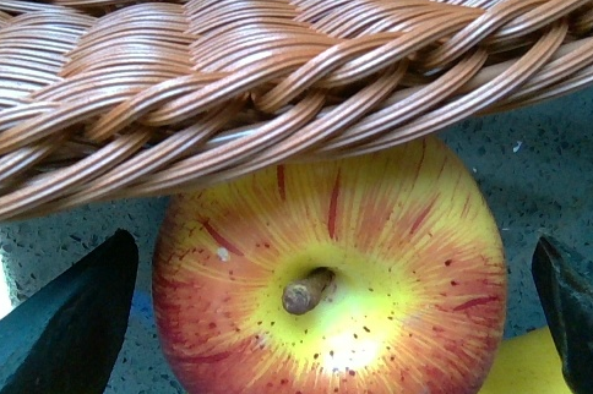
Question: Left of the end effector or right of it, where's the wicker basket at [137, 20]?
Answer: left

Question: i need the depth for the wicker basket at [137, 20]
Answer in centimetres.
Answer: 10.9 cm

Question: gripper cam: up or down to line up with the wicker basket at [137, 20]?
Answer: up

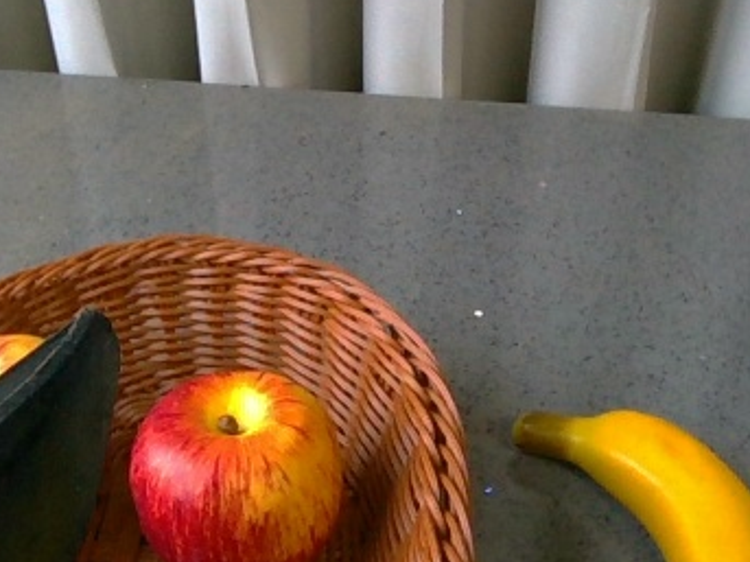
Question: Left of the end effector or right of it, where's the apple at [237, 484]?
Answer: left

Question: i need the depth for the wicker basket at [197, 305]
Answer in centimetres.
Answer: 40.4 cm

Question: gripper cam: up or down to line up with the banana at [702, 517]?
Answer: down

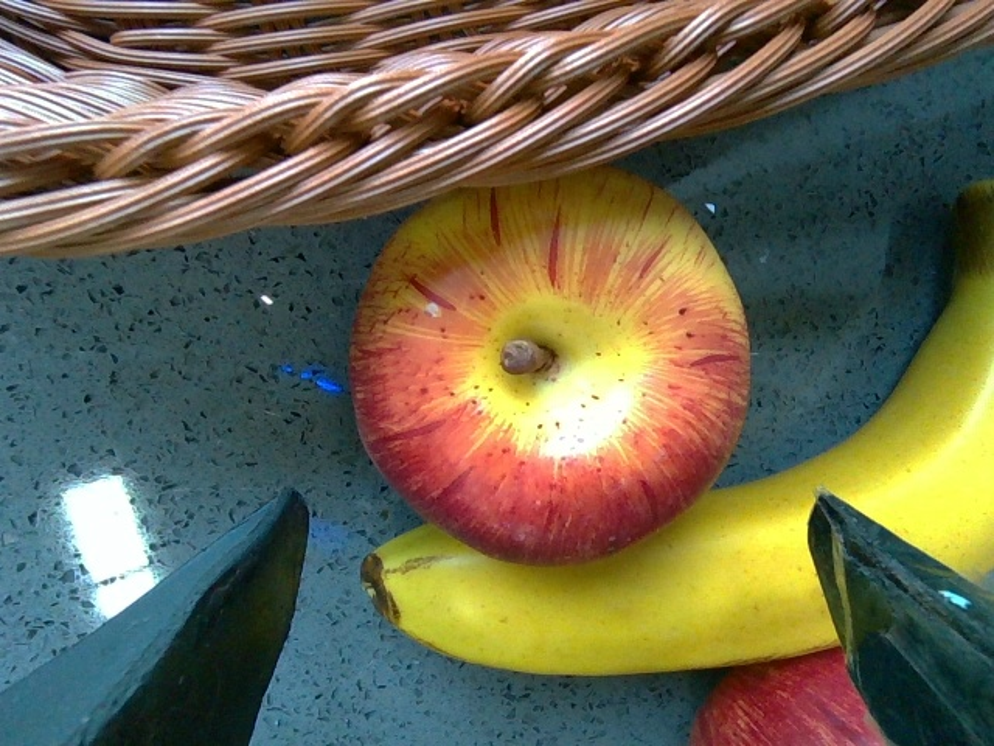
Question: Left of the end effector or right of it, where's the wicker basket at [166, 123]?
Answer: left

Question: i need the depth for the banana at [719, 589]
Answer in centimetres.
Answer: 13.5 cm

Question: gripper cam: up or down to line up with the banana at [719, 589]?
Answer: down

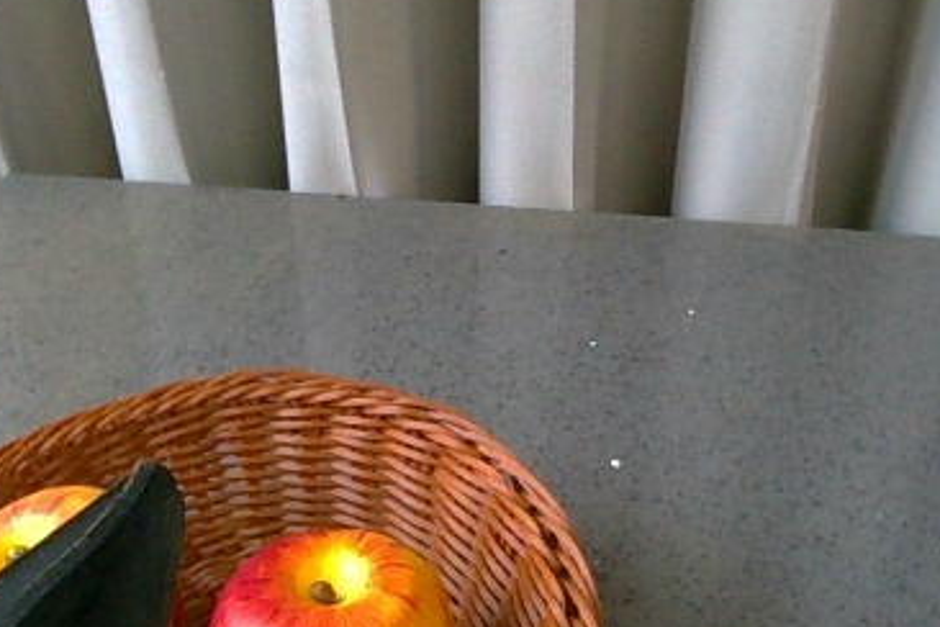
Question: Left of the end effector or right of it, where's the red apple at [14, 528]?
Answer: left

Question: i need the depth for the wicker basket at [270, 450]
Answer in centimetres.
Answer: 40.5 cm

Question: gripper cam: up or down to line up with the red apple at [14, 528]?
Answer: down

